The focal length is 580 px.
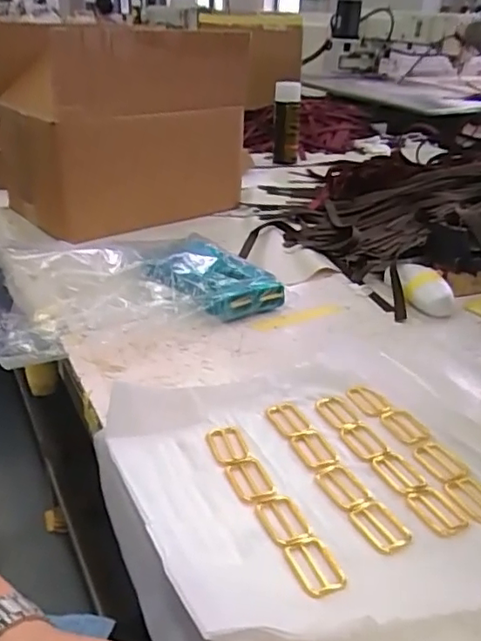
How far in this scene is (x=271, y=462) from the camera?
1.646 ft

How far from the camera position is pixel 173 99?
1066mm

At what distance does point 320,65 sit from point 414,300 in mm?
2103

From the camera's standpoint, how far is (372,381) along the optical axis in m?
0.59

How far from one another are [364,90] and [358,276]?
1.52 meters

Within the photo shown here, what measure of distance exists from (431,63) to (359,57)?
0.30 m

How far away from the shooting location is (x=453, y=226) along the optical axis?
0.81 m

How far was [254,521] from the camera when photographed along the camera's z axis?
443 mm

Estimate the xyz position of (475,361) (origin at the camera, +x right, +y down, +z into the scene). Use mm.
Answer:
(269, 47, 658)

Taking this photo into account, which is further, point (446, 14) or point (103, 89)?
point (446, 14)

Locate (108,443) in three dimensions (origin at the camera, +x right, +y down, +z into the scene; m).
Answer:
(-0.111, 0.103, 0.486)

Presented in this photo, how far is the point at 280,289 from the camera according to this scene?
0.76 metres

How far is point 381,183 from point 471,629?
957 millimetres

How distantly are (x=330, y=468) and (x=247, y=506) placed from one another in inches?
3.20

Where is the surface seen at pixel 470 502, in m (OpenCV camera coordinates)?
(0.184, 0.146, 0.461)

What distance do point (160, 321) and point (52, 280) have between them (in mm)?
229

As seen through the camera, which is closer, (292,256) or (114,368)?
(114,368)

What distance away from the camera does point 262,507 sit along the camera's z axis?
0.45 meters

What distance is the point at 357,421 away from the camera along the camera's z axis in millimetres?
555

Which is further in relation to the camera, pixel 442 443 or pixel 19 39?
pixel 19 39

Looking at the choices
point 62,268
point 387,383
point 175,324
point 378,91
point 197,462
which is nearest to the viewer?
point 197,462

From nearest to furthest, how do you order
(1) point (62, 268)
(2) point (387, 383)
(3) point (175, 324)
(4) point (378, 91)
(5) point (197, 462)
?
1. (5) point (197, 462)
2. (2) point (387, 383)
3. (3) point (175, 324)
4. (1) point (62, 268)
5. (4) point (378, 91)

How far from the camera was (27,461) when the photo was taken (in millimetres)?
1763
